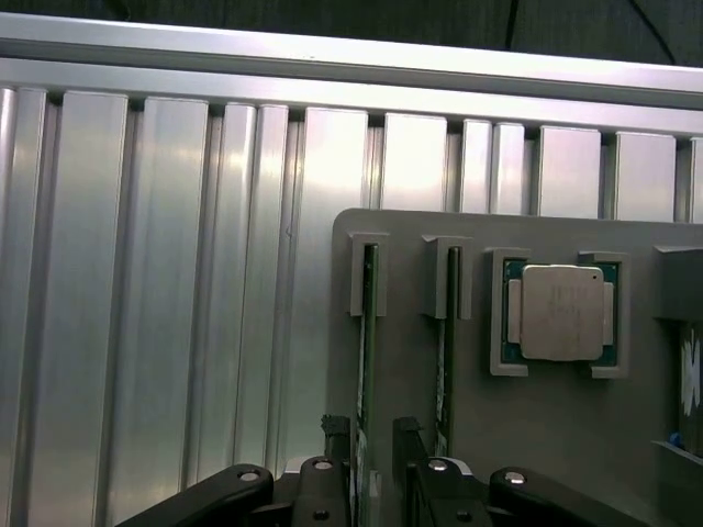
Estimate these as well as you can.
Work out how much farther the spot at pixel column 674, row 40 lies from the camera than the spot at pixel column 95, row 356 does. [inches]
Approx. 36.1 inches.
Looking at this photo, what's the depth of the spot at pixel column 29, row 236? [inches]
Approx. 8.3 inches.
Looking at this photo, what's the depth of the spot at pixel column 345, row 180? [inches]
Approx. 8.5 inches.
Depth to the spot at pixel column 629, row 215, please. [inches]
Approx. 8.6 inches.
Find the depth of the spot at pixel column 436, row 223. [inches]
Approx. 8.2 inches.
Where along the depth axis is the spot at pixel column 468, row 83, counting from the camera? [inches]
Approx. 8.8 inches.
Measure the spot at pixel column 629, row 215 to the spot at pixel column 95, row 356, straight line. [inches]
Approx. 10.8 inches.
